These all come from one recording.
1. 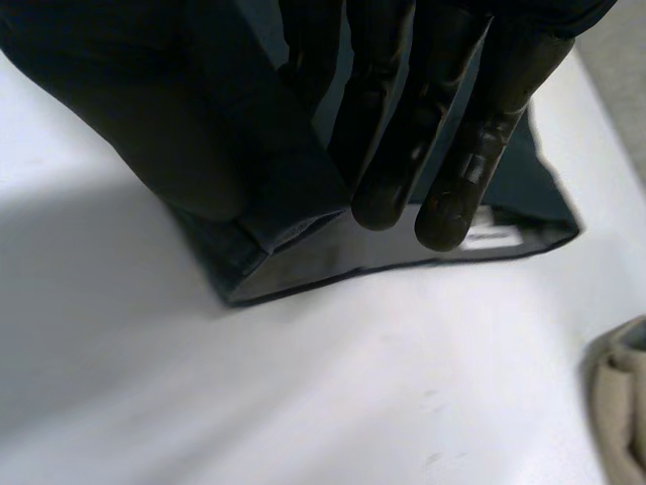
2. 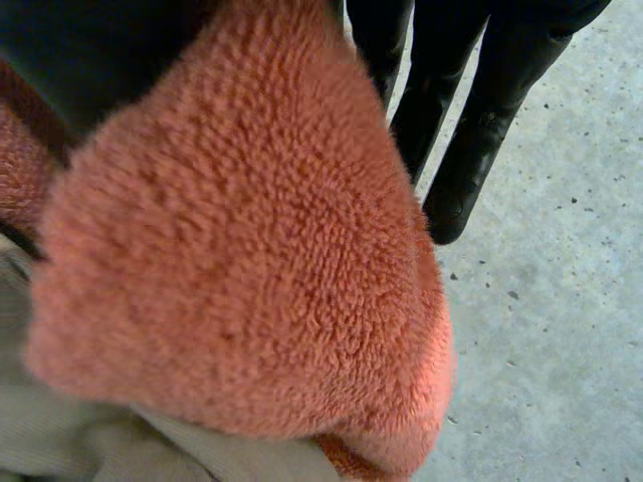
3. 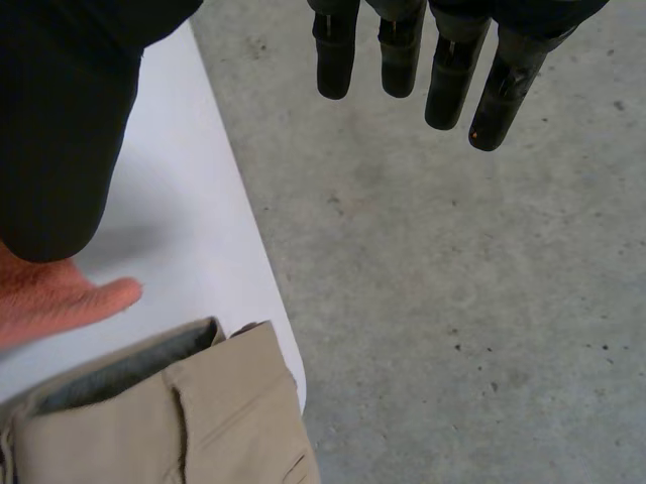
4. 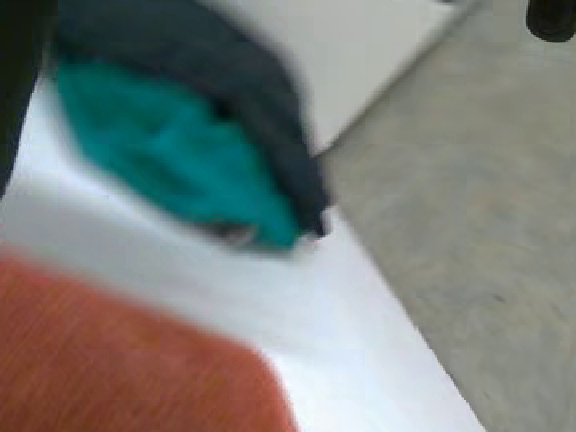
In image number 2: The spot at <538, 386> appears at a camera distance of 18.2 inches.
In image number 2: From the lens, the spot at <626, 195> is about 19.2 inches away.
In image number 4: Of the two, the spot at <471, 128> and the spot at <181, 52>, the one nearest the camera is the spot at <181, 52>.
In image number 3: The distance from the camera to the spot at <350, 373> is 21.8 inches.
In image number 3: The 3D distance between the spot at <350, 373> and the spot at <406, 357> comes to 3.2 inches.
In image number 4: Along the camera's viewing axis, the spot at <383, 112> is 35.8 inches out.
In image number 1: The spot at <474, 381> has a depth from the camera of 10.1 inches.
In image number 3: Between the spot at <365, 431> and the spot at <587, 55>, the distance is 21.6 inches.
